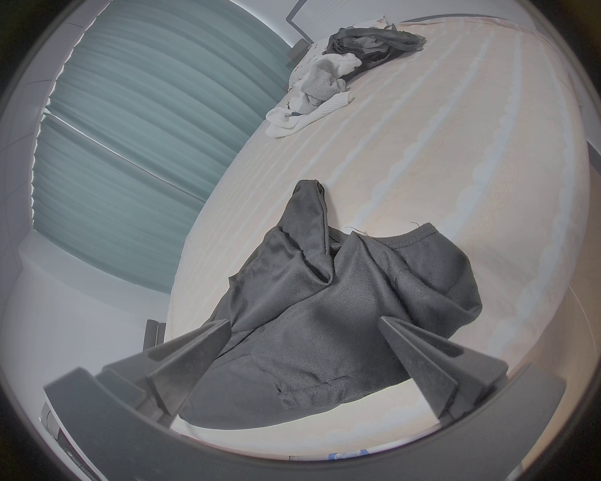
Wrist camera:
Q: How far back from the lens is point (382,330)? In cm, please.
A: About 8.4 cm
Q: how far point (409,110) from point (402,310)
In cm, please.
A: About 24.2 cm
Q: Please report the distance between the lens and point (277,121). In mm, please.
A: About 381 mm
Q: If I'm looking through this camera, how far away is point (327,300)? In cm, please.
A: About 12.9 cm
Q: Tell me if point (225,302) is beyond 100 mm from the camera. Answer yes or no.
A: Yes
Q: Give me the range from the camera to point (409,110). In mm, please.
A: About 153 mm
